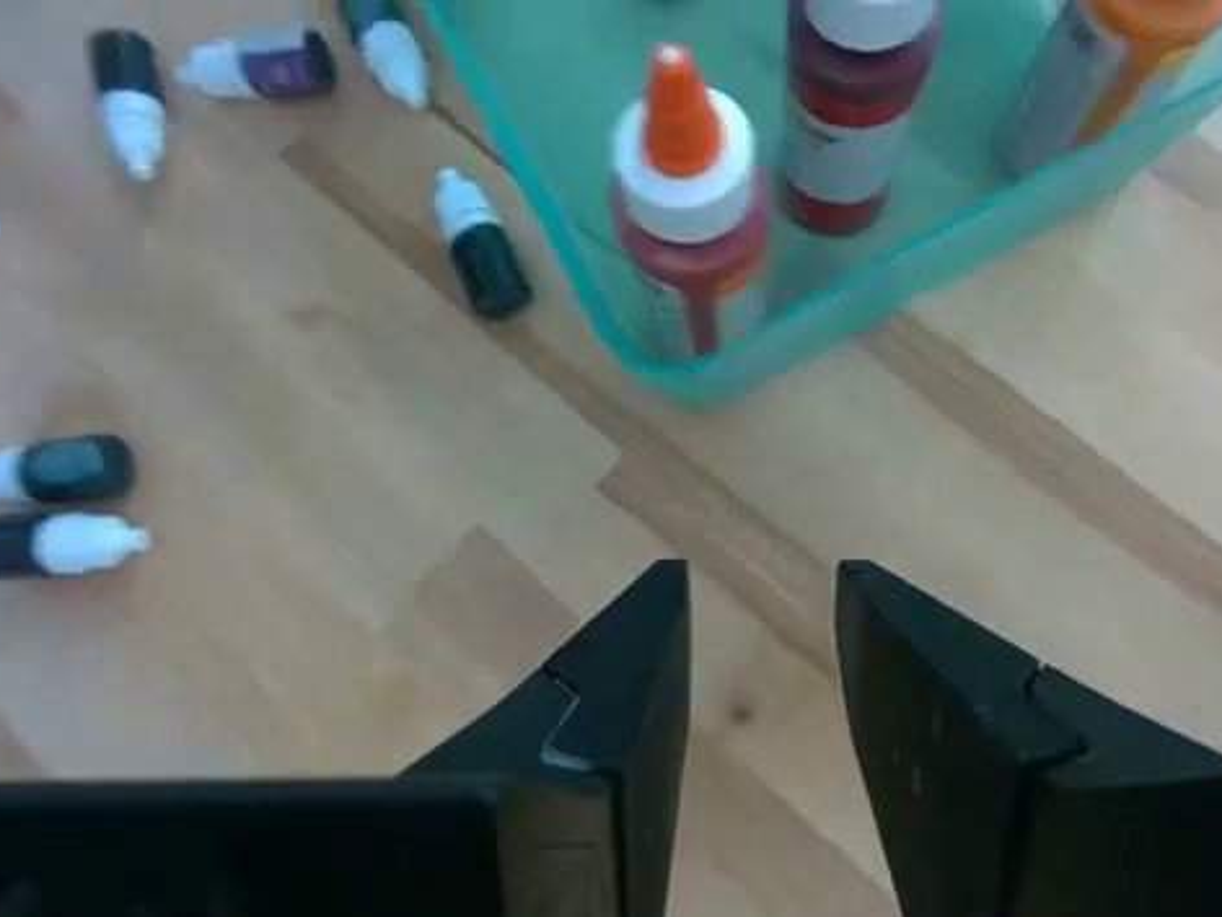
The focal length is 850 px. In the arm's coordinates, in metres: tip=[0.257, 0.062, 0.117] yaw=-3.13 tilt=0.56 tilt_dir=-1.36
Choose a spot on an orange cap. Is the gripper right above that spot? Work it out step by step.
Orange cap: pixel (682, 125)
Spot straight below the gripper: (796, 617)
Offset right in the image ~ -0.017 m
Offset up in the image ~ 0.084 m
Image right, in the arm's axes = (cos(yaw), sin(yaw)) = (cos(-3.13), sin(-3.13)) = (-1.000, -0.012)
Image up, in the arm's axes = (-sin(yaw), cos(yaw)) = (0.012, -1.000)
Move = offset right * image right + offset up * image up = -0.017 * (-1.000, -0.012) + 0.084 * (0.012, -1.000) = (0.018, -0.084) m
Goal = tip + move = (0.257, 0.062) + (0.018, -0.084) = (0.275, -0.022) m
Length of the move = sqrt(0.018**2 + (-0.084)**2) = 0.086 m
Lined up (within 0.02 m)? 0.086 >= 0.02, so no
